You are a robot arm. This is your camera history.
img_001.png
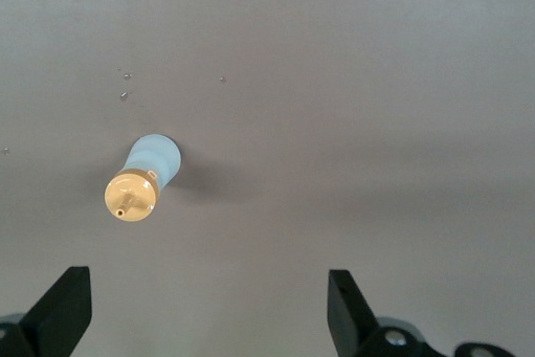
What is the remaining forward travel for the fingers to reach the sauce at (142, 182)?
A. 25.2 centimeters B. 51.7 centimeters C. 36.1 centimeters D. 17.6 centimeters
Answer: A
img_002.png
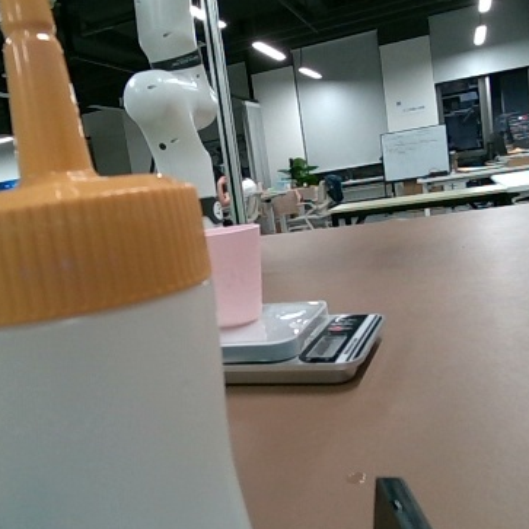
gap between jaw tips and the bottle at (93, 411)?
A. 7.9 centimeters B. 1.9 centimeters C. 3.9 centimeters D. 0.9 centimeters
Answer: A
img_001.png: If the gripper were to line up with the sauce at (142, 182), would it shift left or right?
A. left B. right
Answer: A
